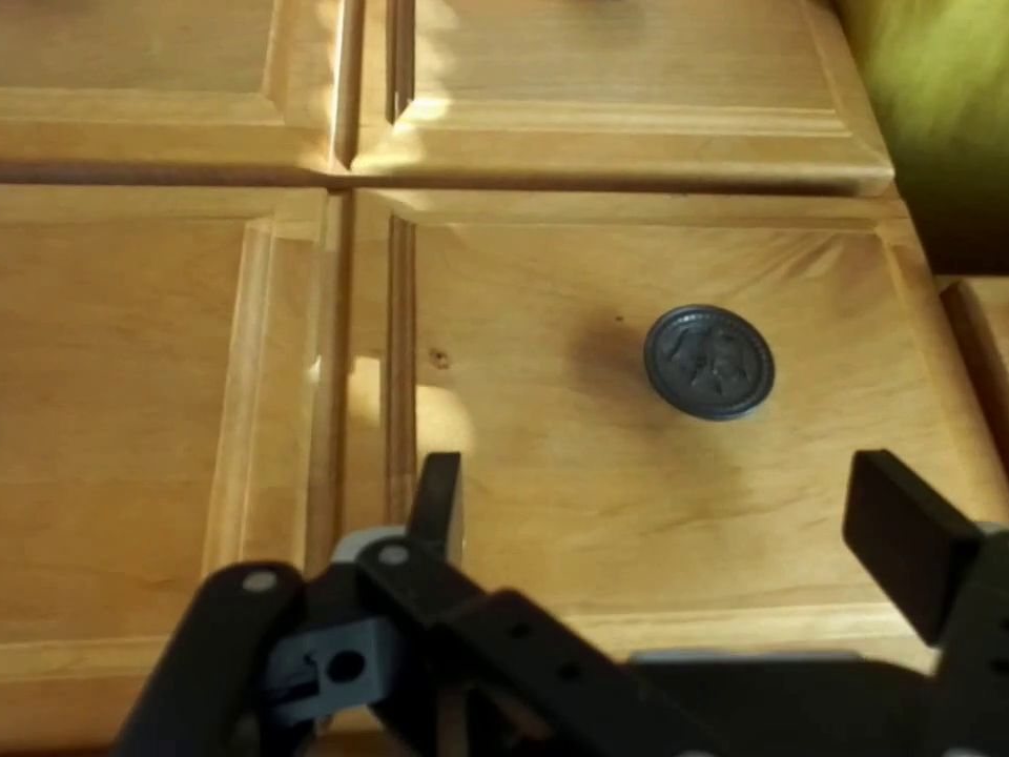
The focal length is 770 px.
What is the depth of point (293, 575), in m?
0.111
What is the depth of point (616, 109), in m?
0.245
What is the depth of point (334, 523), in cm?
18.2
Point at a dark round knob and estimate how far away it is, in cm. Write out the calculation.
Pixel: (709, 362)
Opposite edges: (644, 363), (774, 363)
Size in pixels = 774 - 644 = 130 px
True size ≈ 3.1 cm
Distance = focal length × true size / size in pixels = 770 × 3.1 / 130 = 18.4 cm
